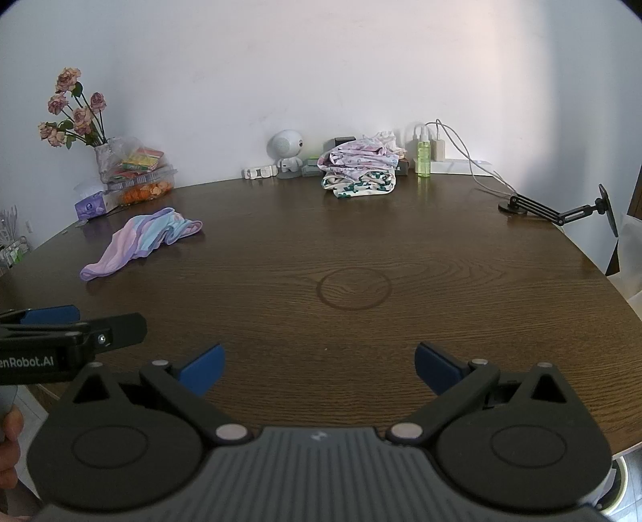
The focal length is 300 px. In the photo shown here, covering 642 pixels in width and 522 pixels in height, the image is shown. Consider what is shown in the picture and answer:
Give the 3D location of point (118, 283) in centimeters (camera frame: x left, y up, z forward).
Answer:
(31.2, -1.7, 38.3)

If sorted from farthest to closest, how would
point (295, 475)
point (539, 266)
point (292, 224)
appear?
point (292, 224), point (539, 266), point (295, 475)

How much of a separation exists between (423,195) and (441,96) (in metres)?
0.357

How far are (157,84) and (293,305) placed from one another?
0.967 m

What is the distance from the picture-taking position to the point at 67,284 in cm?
41.1

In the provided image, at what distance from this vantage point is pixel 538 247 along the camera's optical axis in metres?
0.349

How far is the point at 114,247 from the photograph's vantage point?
460 mm

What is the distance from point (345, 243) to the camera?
0.409 m

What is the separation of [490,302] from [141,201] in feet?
3.268

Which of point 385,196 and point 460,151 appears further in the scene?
point 460,151

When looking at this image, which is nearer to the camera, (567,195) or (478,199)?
(478,199)

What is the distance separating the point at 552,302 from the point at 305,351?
260 mm

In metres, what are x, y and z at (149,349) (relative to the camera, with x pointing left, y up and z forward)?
(0.172, -0.076, 0.255)

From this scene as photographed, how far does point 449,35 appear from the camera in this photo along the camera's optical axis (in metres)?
0.559

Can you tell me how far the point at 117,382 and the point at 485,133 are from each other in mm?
914

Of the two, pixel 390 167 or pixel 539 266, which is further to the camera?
pixel 390 167

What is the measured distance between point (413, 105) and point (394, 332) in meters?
0.700

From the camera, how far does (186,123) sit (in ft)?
2.700

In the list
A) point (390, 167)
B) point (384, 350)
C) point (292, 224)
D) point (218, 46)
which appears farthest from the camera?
point (218, 46)

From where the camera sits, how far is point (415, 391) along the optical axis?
193 mm

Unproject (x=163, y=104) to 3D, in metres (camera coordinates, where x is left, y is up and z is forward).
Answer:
(0.535, 0.567, 0.792)

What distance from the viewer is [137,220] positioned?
0.514 m

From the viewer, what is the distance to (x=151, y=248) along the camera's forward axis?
1.505ft
